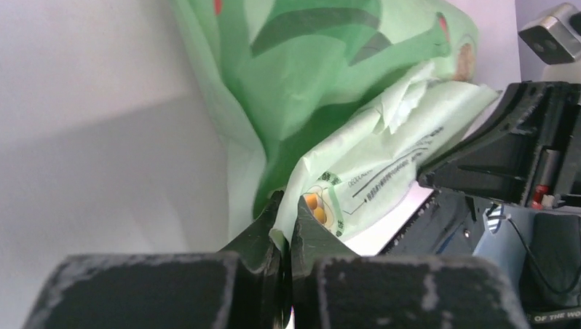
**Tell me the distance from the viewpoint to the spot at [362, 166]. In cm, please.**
about 18.2 cm

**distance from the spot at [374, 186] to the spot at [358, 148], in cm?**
about 3.6 cm

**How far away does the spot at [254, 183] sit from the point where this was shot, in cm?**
about 14.5 cm

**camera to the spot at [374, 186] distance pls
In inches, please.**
about 7.9 in

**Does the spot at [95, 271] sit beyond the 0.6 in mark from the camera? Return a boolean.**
true

